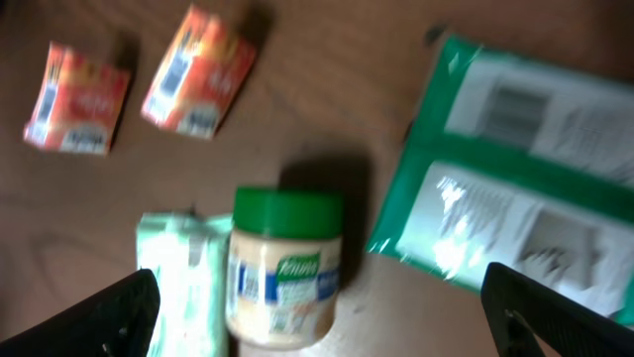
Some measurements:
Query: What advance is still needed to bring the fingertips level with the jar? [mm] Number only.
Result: 65
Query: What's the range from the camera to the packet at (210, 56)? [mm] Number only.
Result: 201
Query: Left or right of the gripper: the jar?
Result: left
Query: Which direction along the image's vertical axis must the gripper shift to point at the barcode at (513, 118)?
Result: up
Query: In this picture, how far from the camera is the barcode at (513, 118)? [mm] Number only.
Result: 180
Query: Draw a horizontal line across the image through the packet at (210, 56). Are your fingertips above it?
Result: no
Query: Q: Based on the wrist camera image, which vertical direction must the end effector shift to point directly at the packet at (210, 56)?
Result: up
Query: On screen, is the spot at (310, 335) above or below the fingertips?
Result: below
